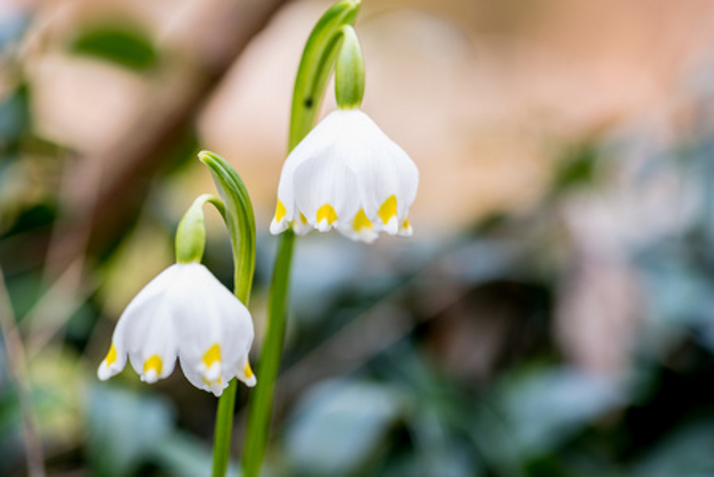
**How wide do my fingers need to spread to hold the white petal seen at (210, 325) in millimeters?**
Around 11mm.

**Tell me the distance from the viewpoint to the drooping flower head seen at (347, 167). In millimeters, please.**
Around 190mm.

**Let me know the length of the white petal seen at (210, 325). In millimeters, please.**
Around 19mm.

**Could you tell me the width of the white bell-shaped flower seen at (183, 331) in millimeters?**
Around 22mm.

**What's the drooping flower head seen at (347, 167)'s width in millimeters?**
Around 22mm.

